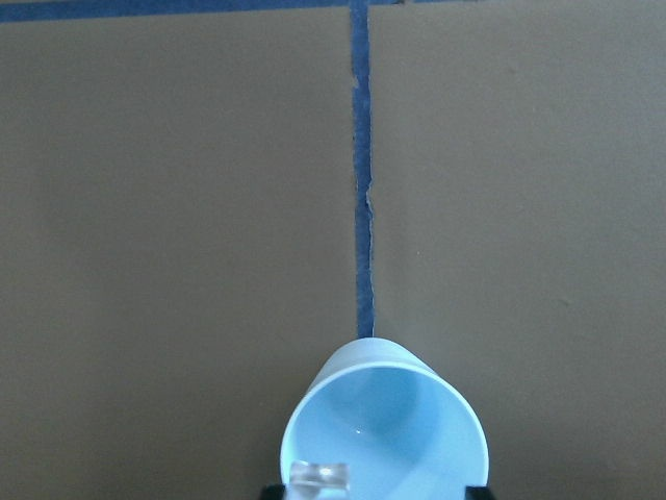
- how far between the spot at (128, 275) and the cup seen at (391, 416)
Use millimetres. Return JSON.
- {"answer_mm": 160}
- camera to the spot at (227, 273) distance pls
Use millimetres. Return JSON.
- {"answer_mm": 260}
- Need depth of the cup seen at (391, 416) from the camera. Use millimetres. Return JSON.
- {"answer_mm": 253}
